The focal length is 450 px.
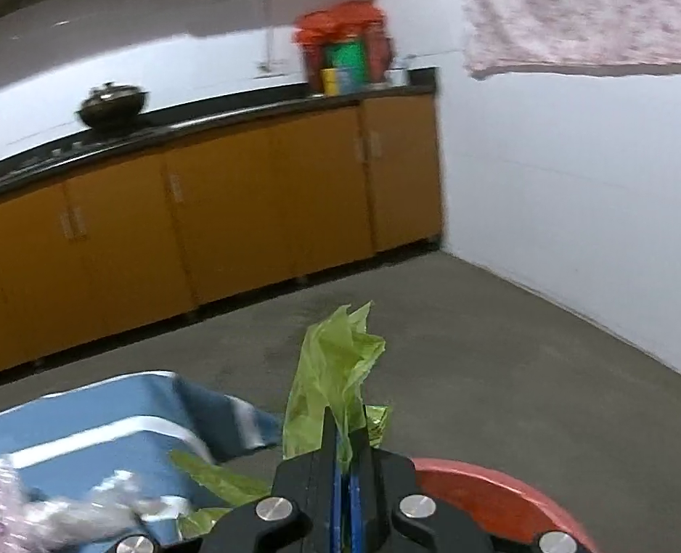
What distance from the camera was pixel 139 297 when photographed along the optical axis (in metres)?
1.606

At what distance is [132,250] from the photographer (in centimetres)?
154.1

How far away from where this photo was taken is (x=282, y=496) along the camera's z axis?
7.8 cm

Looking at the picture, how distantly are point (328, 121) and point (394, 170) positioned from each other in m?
0.364

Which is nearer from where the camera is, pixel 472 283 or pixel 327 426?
pixel 327 426

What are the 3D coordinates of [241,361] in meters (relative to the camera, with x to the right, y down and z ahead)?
(-0.331, 0.279, 1.451)

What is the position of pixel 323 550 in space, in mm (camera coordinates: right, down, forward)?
(-3, 48, 68)

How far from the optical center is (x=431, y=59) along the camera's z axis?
1763 millimetres

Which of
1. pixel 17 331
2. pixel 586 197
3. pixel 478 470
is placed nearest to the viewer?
pixel 478 470

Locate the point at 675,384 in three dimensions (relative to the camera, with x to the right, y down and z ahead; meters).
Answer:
(0.962, 0.291, 0.994)

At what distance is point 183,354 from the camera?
153.4cm

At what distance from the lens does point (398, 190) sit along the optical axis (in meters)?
1.898

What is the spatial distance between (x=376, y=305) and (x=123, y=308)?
0.979 meters

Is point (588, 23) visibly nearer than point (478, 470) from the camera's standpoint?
No

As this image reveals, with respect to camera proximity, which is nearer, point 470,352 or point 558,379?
point 558,379

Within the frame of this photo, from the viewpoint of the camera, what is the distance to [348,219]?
1.854 m

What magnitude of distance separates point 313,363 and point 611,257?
4.516 feet

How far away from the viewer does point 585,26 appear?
1.020 meters

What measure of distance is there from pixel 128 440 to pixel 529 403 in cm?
99.0

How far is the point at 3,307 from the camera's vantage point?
53.90 inches

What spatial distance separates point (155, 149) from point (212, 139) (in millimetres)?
210

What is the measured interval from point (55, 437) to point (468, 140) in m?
1.721

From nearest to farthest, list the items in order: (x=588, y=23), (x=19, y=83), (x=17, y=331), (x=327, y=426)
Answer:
(x=327, y=426), (x=588, y=23), (x=17, y=331), (x=19, y=83)
